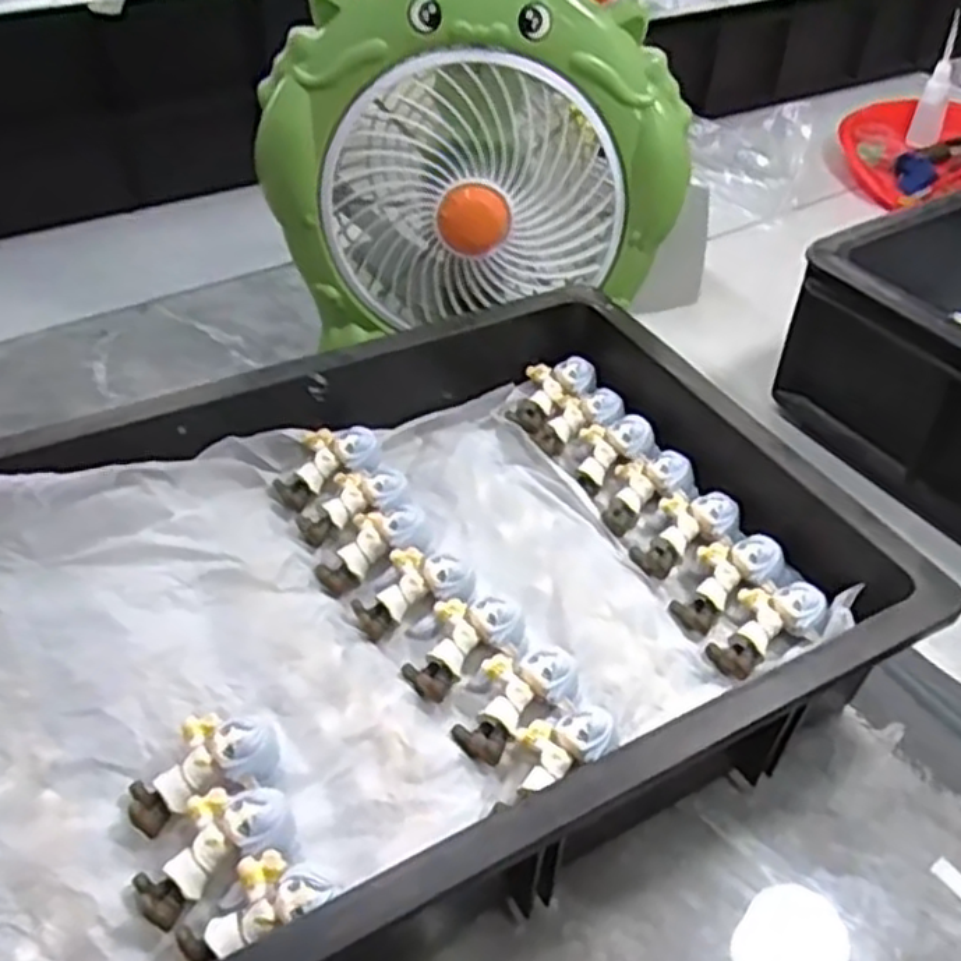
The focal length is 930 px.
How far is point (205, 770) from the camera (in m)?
0.389
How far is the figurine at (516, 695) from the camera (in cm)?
43.6
